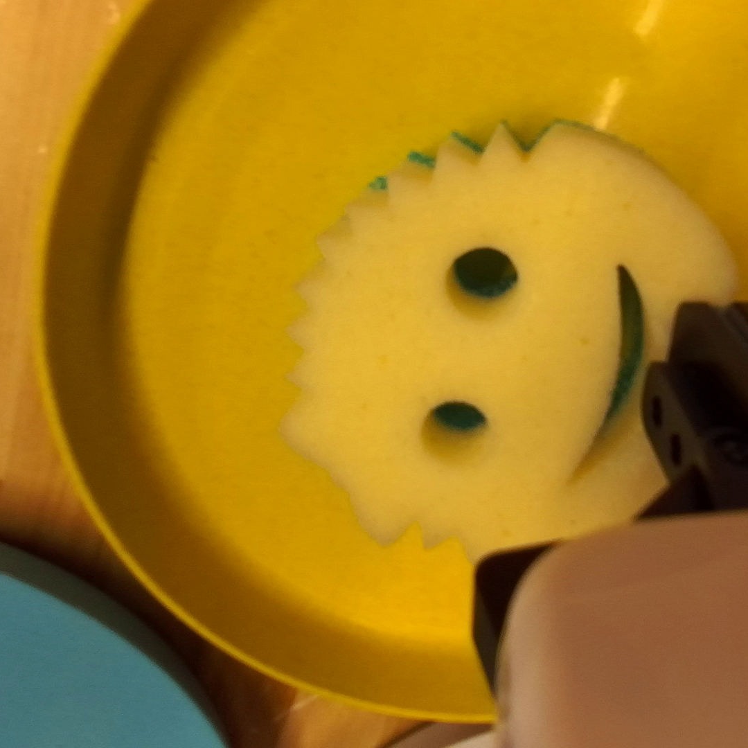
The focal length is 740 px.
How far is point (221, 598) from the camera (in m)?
0.221
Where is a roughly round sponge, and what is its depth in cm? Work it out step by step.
Position in the image: (518, 258)
Edge pixels: (423, 540), (576, 124)
Span in pixels = sqrt((576 - 423)^2 + (540 - 124)^2) = 443 px
Real span ≈ 9.8 cm
Depth = focal length * real span / span in pixels = 740 * 9.8 / 443 = 16.4 cm
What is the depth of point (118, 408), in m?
0.200
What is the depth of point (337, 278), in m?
0.158
